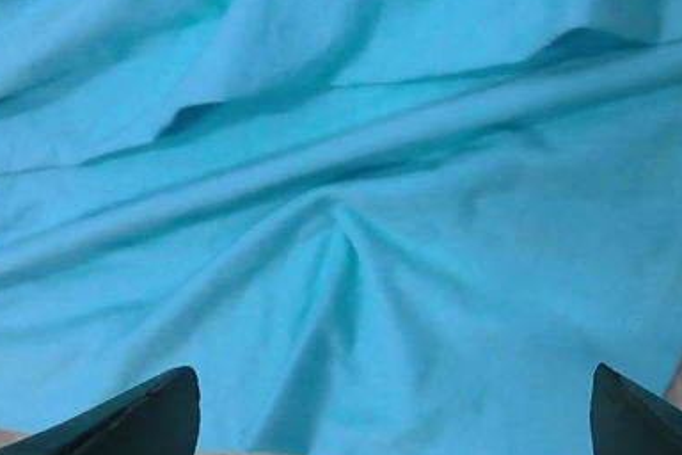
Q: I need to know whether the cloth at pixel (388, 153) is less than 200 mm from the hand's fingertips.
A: yes
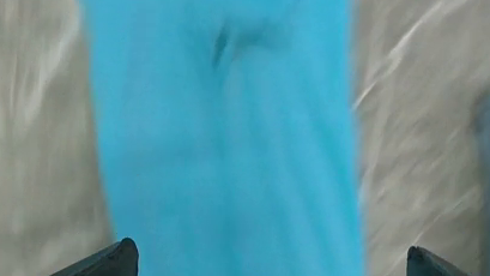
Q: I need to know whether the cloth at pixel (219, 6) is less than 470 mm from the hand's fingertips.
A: yes
